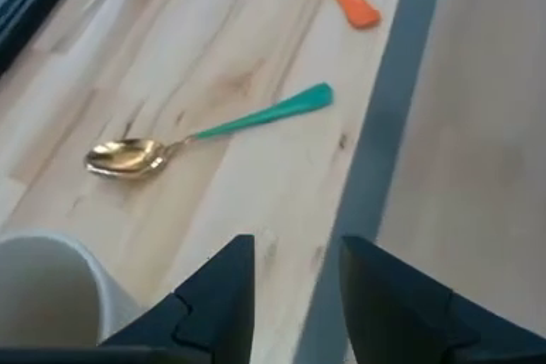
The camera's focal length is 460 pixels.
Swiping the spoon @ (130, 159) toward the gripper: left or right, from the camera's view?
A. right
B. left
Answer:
A. right
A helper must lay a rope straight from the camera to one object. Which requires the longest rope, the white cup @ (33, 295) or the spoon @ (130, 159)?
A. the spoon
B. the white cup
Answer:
A. the spoon
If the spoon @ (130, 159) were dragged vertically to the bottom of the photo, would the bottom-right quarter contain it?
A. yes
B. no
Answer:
B. no
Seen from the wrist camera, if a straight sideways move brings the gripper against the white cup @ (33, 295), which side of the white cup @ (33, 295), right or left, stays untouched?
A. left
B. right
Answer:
A. left
